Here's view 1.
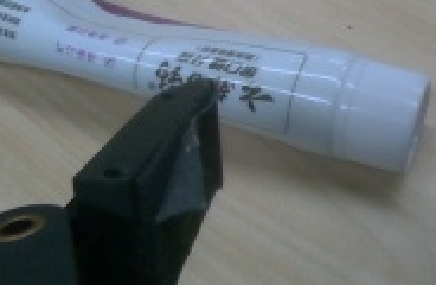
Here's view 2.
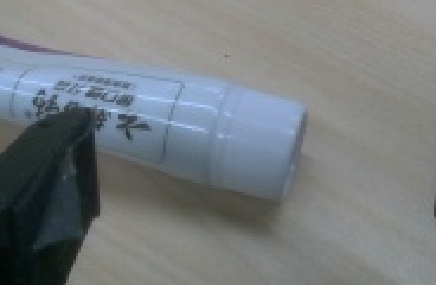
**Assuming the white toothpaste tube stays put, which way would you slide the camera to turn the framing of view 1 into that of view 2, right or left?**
right

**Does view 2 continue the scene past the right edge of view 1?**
yes

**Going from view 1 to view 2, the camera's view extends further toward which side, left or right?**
right

